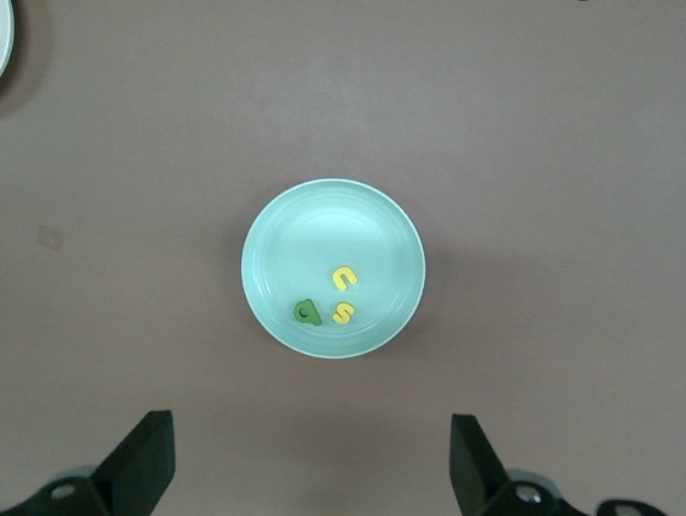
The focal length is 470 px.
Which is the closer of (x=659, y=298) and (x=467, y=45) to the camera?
(x=467, y=45)

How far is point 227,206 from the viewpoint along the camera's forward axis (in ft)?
1.730

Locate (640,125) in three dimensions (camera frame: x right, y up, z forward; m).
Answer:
(0.318, 0.142, 0.495)

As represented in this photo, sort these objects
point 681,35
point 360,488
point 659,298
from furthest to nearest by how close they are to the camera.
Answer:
point 360,488 > point 659,298 > point 681,35

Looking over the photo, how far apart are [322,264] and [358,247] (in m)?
0.045

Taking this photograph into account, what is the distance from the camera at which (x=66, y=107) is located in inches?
20.23

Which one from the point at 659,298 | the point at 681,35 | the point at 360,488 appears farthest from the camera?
the point at 360,488

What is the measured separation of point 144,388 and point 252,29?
43.0 centimetres

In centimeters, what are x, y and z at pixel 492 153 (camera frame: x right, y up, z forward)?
(16.2, 11.3, 50.6)

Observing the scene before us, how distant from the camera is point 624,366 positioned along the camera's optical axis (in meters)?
0.544

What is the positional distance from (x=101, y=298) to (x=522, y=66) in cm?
53.6

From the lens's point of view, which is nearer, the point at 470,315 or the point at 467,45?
the point at 467,45

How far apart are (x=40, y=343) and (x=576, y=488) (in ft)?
2.215

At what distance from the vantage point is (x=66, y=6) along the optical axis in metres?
0.495

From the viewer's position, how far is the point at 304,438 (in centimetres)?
57.5

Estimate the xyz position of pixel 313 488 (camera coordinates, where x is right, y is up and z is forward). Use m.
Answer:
(-0.036, -0.287, 0.587)

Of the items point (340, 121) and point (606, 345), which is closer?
point (340, 121)

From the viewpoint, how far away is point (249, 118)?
0.509 meters

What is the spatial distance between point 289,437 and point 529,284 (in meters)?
0.337

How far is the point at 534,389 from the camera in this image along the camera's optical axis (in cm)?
55.3

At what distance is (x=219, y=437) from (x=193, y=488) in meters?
0.081

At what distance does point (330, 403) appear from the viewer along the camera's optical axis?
56.5 centimetres

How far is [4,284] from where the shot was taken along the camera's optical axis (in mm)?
553
